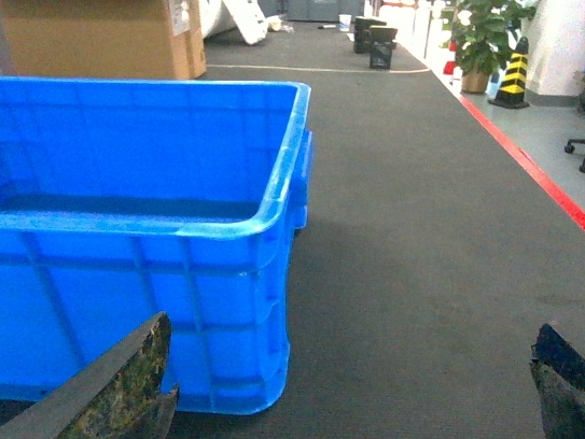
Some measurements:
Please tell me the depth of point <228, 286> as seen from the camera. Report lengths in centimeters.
25.7 cm.

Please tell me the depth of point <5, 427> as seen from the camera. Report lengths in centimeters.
6.7 cm.

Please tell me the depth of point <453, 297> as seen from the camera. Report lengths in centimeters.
43.5 cm.

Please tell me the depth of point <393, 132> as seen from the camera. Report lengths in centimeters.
90.4 cm.

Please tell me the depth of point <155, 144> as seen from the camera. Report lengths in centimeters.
55.4 cm.

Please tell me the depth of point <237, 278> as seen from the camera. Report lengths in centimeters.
25.3 cm.

